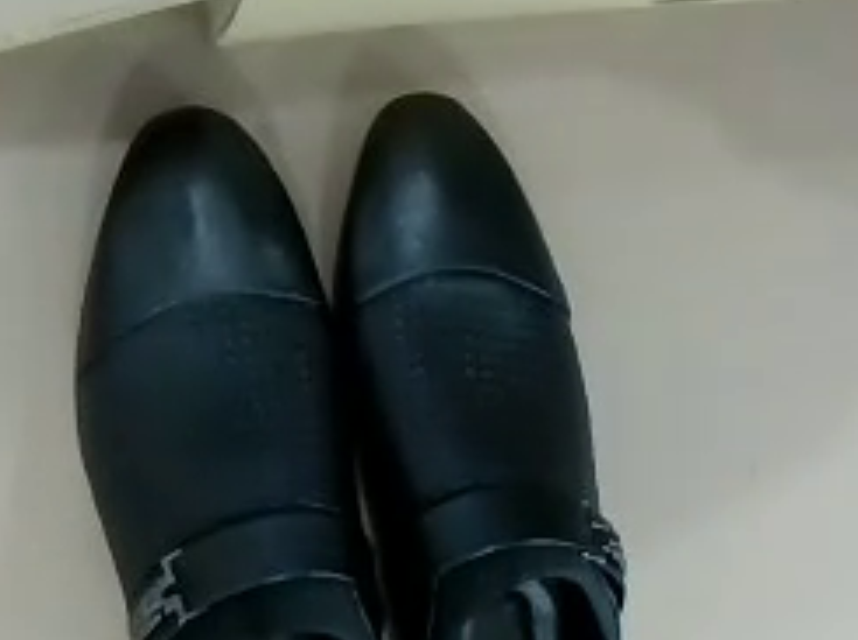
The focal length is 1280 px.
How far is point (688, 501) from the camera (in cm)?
50.1
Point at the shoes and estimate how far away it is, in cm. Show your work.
Pixel: (348, 501)
Opposite edges: (113, 549), (589, 447)
Apparent size = √((589 − 113)² + (549 − 447)²) = 487 px
True size ≈ 16.2 cm
Distance = focal length × true size / apparent size = 1280 × 16.2 / 487 = 42.6 cm
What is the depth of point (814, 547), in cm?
51.7
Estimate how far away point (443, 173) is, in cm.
42.3
